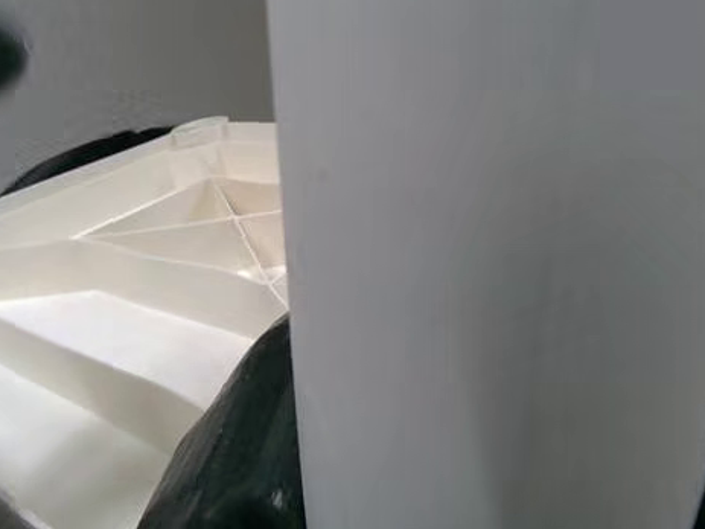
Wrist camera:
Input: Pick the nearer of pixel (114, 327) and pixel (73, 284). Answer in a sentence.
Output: That's pixel (114, 327).
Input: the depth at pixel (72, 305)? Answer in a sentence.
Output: It's 325 millimetres away.
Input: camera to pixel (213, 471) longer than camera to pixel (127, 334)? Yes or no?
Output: No
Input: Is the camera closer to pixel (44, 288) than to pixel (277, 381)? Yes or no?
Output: No
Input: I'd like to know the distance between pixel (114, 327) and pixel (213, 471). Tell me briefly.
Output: Somewhere around 250 millimetres.
